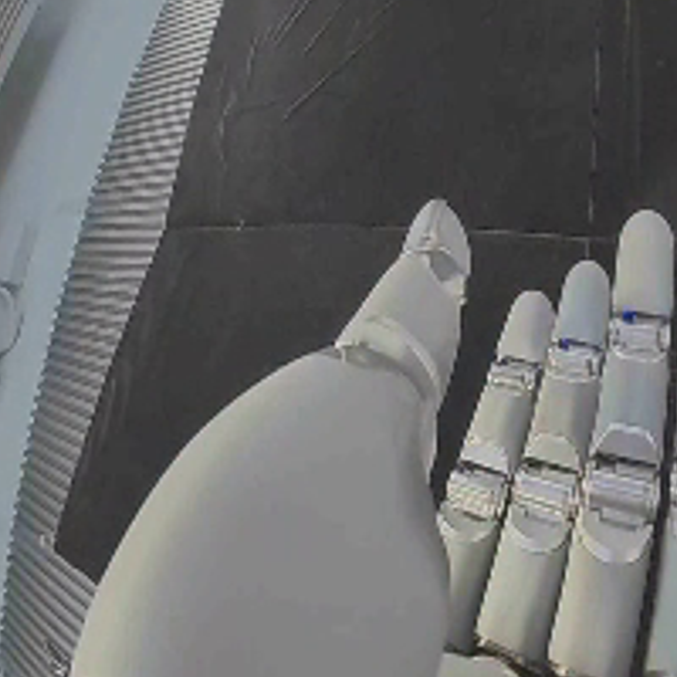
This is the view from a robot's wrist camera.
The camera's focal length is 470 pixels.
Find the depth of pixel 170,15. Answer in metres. Roughly 1.475 m.
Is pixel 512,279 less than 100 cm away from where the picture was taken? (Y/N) Y
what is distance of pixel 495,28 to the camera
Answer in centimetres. Depth: 81.7 cm.
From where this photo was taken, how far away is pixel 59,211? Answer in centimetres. Around 152.4 cm.
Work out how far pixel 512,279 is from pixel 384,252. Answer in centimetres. That's roughly 23.6 cm.
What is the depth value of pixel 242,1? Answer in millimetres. It's 1234 mm away.
